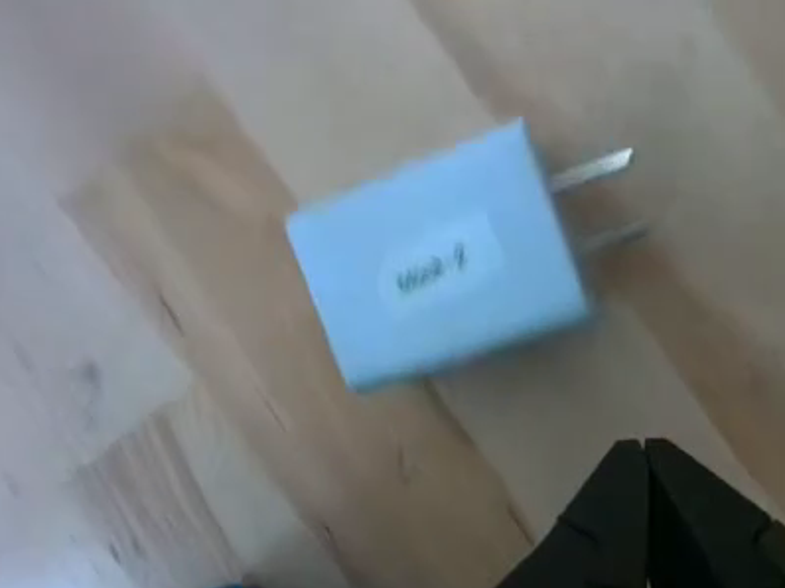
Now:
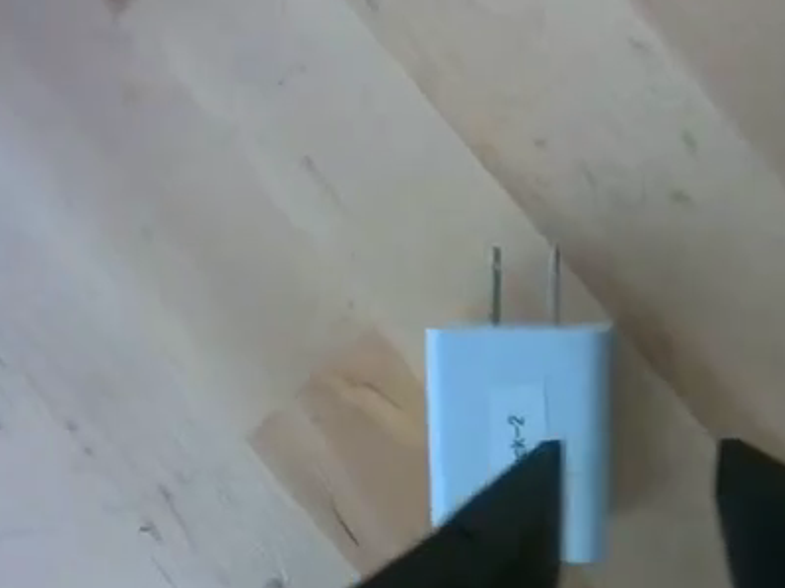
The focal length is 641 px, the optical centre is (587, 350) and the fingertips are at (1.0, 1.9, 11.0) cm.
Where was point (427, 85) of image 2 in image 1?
out of view
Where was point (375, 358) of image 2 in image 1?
[208, 117]
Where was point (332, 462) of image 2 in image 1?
[156, 234]
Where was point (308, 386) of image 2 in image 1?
[132, 147]
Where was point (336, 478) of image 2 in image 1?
[159, 251]
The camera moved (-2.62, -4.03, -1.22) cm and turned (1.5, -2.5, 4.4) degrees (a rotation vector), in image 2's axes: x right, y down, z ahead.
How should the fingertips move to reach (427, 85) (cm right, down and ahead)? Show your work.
Match in image 1: out of view, so can't triangulate
Estimated depth ≈ 13.7 cm
Right of the camera = (x − centre x) × depth ÷ focal length = (427 − 587) × 13.7 ÷ 641 = -3.4 cm
Down from the camera = (y − centre y) × depth ÷ focal length = (85 − 350) × 13.7 ÷ 641 = -5.7 cm
From the fingertips = (right, down, depth) − fingertips = (-3.4, -5.7, 13.7) − (1.0, 1.9, 11.0) = (-4.4, -7.6, 2.7) cm
Between the fingers? no
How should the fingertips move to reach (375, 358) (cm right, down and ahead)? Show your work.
Match in image 1: (208, 117)
Lens distortion: small
Corrected for the turn = (208, 117) rotated by (-1.5, 2.5, -4.4) degrees = (232, 169)
Disparity in y = 169 − 358 = -189 px
Pixels from centre = 169 − 350 = -181 px
Depth = (focal length × move down − pixels from centre × move ahead) ÷ disparity = (641 × (-4.03) − (-181) × (-1.22)) ÷ (-189) = (-2583.23 − 220.82) ÷ (-189) = -2804.05 ÷ (-189) = 14.8 cm
Right of the camera = (x − centre x) × depth ÷ focal length = (375 − 587) × 14.8 ÷ 641 = -4.9 cm
Down from the camera = (y − centre y) × depth ÷ focal length = (358 − 350) × 14.8 ÷ 641 = 0.2 cm
From the fingertips = (right, down, depth) − fingertips = (-4.9, 0.2, 14.8) − (1.0, 1.9, 11.0) = (-5.9, -1.7, 3.8) cm
Between the fingers? no
